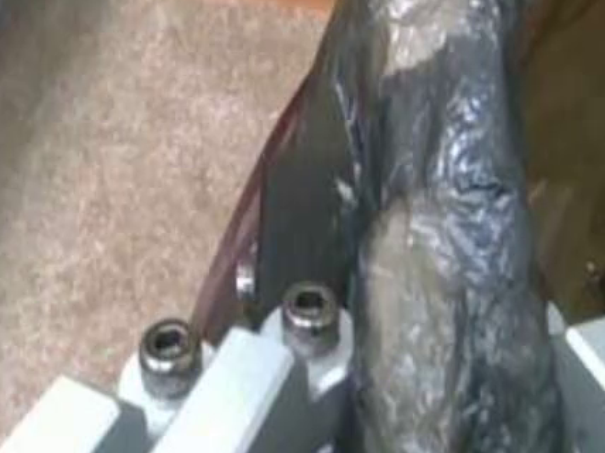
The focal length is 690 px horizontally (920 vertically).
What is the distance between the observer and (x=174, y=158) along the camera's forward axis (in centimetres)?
56.5

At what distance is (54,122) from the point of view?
22.78 inches

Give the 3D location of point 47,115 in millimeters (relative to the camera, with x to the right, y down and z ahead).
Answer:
(-218, -72, 582)

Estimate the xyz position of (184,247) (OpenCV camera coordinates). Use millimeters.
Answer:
(-90, 12, 529)

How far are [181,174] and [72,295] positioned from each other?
0.111 metres

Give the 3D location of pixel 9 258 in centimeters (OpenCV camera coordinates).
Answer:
(-22.2, 1.8, 52.1)

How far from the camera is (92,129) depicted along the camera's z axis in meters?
0.577

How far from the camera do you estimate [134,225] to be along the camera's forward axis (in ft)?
1.762

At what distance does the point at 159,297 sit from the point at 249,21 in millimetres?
225

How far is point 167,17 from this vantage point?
24.97 inches

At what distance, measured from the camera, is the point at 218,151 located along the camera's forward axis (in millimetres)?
568

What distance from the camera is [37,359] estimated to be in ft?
1.604

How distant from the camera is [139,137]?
0.573 m

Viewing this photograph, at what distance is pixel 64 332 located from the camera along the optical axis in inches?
19.59
